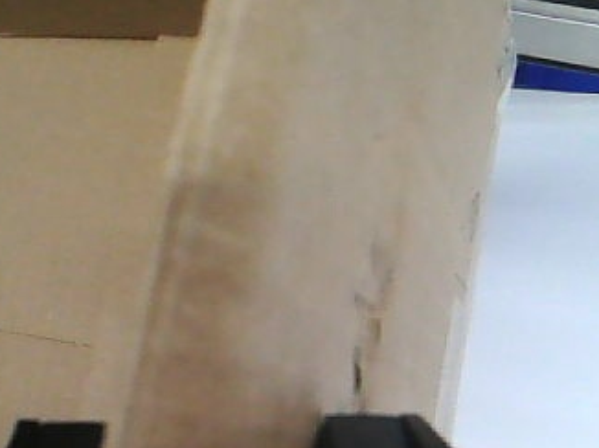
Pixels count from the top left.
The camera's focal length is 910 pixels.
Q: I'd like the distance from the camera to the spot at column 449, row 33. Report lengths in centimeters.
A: around 16.3 cm
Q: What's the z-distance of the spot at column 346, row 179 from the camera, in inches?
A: around 4.5 in
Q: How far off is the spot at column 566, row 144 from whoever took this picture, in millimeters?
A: around 766 mm
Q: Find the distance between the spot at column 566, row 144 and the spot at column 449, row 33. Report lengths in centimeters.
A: around 63.2 cm
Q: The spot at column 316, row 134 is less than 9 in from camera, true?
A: yes
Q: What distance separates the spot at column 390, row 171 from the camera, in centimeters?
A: around 13.4 cm
